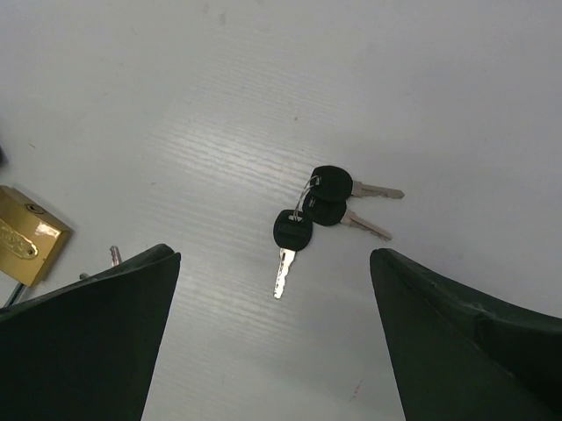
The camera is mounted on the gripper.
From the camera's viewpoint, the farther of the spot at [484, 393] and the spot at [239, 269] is the spot at [239, 269].
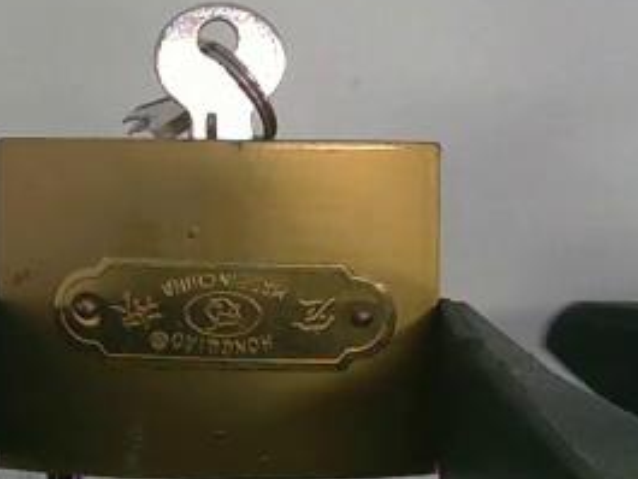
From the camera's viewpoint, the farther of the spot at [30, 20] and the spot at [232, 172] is the spot at [30, 20].
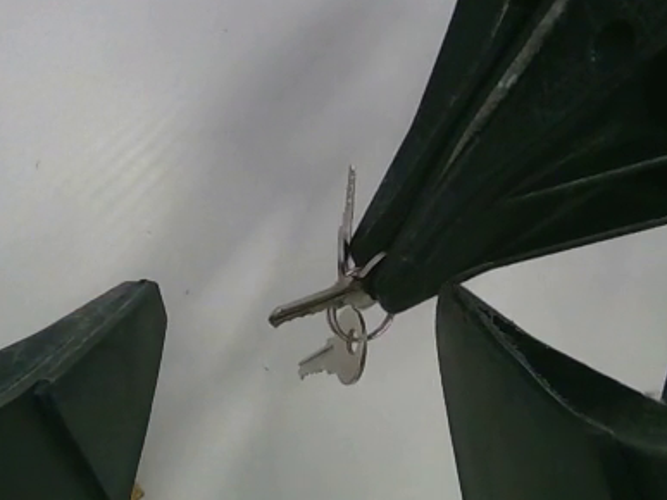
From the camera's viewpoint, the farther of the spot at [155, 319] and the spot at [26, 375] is the spot at [155, 319].
